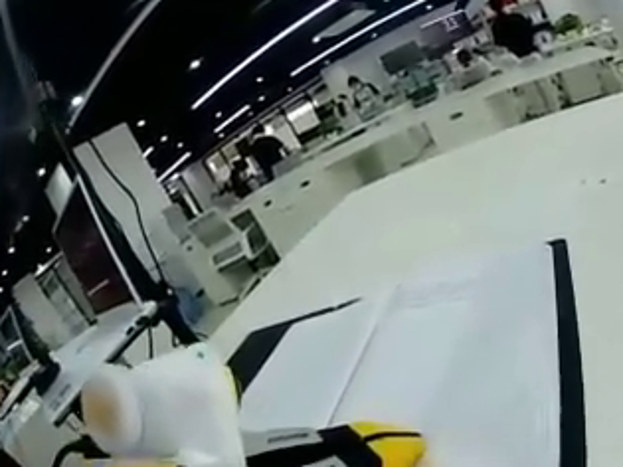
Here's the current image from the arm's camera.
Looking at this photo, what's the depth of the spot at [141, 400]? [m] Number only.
0.153
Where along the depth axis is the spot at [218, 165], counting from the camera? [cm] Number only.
576.3
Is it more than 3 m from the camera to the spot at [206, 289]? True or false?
true
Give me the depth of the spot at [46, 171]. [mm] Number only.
4207
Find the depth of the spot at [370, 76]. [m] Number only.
5.909
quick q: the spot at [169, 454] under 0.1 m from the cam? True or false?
false
